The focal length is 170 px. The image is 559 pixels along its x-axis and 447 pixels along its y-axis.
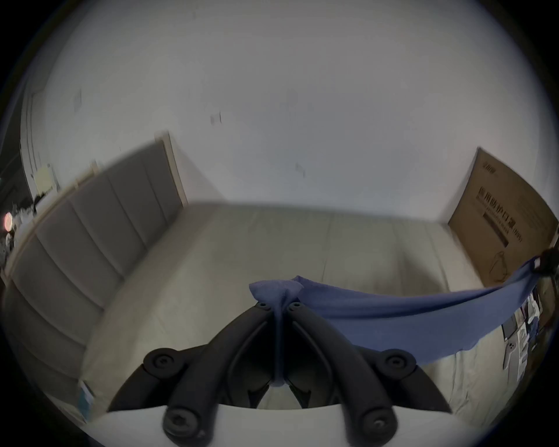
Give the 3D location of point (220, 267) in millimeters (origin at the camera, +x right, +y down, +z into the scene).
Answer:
(-173, 125, 452)

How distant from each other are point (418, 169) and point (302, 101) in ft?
1.804

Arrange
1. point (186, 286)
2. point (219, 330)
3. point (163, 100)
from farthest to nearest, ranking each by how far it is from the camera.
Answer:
point (163, 100) → point (186, 286) → point (219, 330)

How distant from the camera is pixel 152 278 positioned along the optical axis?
40.2 centimetres

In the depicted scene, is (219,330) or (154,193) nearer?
(219,330)

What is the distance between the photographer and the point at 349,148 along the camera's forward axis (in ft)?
1.765

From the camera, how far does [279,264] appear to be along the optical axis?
1.514 ft

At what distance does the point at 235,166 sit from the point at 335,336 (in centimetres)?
68.1

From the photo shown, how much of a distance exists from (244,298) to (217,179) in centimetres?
53.1

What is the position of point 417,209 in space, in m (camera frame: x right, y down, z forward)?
(0.676, -0.075, 0.630)

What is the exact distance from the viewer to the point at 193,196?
0.756 meters

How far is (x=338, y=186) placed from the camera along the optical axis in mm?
640

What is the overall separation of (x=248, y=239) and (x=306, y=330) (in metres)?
0.491

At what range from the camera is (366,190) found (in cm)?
62.8

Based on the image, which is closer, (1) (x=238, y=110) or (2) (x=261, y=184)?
(1) (x=238, y=110)

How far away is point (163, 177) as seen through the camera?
59.1 cm

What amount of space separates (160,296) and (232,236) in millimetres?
308

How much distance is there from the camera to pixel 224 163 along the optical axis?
25.15 inches

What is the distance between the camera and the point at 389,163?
539mm

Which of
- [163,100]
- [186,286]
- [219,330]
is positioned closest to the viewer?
[219,330]

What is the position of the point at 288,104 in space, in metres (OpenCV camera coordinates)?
(0.030, -0.410, 0.470)

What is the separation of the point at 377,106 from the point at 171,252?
88.9 cm
